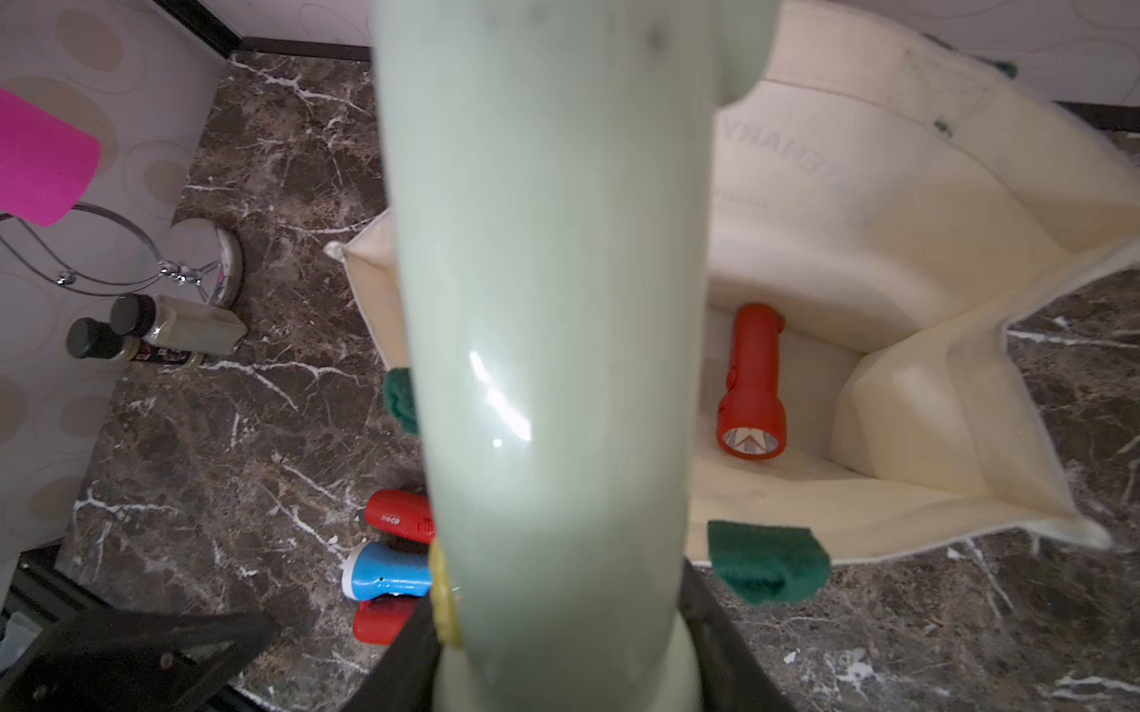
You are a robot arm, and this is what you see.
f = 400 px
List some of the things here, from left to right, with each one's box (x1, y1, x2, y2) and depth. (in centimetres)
spice jar: [110, 294, 248, 356], 41.5 cm
red flashlight: [365, 490, 435, 543], 37.7 cm
red flashlight: [717, 303, 786, 460], 27.2 cm

